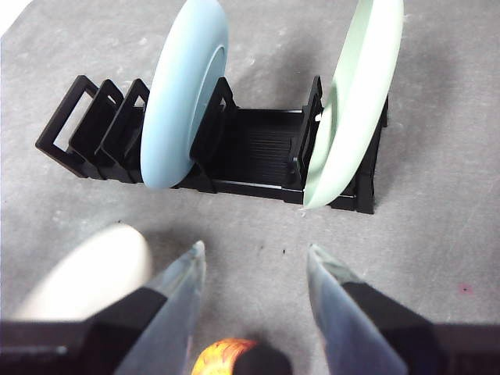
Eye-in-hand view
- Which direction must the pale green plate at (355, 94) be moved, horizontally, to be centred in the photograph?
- left
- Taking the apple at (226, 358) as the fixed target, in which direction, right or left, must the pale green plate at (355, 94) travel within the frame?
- left
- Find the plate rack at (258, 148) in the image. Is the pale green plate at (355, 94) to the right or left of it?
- right
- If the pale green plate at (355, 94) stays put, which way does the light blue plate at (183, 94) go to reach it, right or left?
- right
